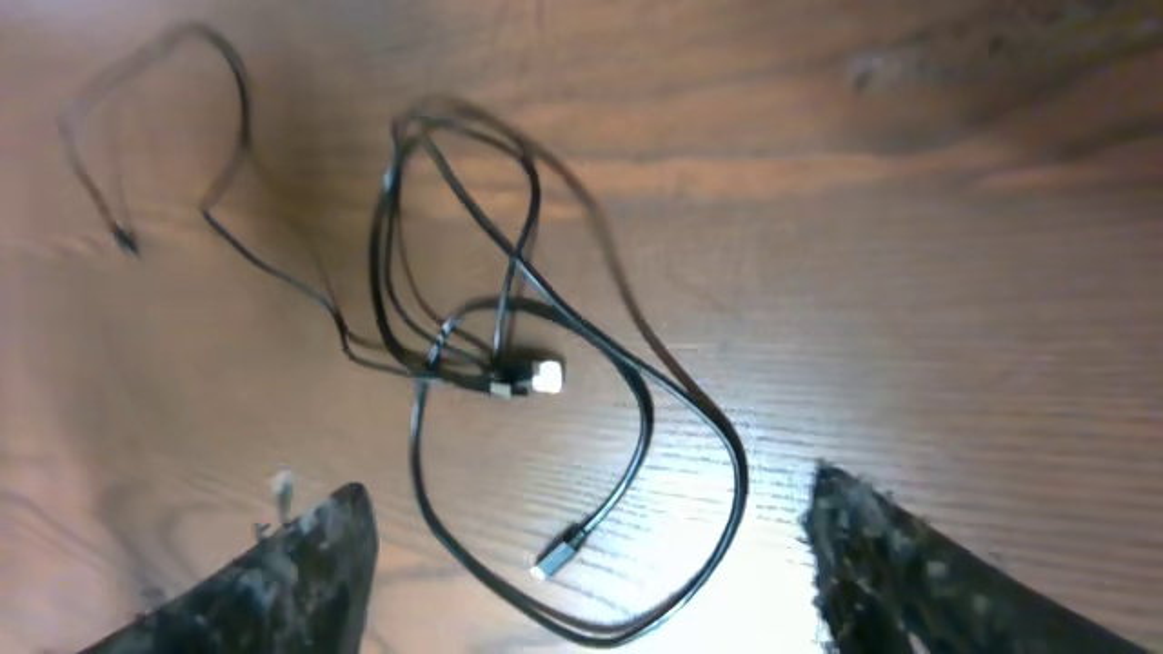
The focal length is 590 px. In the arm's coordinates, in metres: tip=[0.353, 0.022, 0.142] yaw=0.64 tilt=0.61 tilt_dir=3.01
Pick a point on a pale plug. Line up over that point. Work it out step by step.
Pale plug: pixel (544, 378)
Where the gripper would land: (753, 407)
Offset right in the image ≈ -0.095 m
Offset up in the image ≈ 0.006 m
Image right, in the arm's axes = (cos(yaw), sin(yaw)) = (cos(0.64), sin(0.64)) = (0.802, 0.597)
Image up, in the arm's axes = (-sin(yaw), cos(yaw)) = (-0.597, 0.802)
Move = offset right * image right + offset up * image up = -0.095 * (0.802, 0.597) + 0.006 * (-0.597, 0.802) = (-0.080, -0.052) m
New position = tip + move = (0.353, 0.022) + (-0.080, -0.052) = (0.273, -0.030) m
Length of the move = sqrt((-0.080)^2 + (-0.052)^2) = 0.095 m
Lined up to begin with (within 0.02 m)? 0.095 >= 0.02, so no
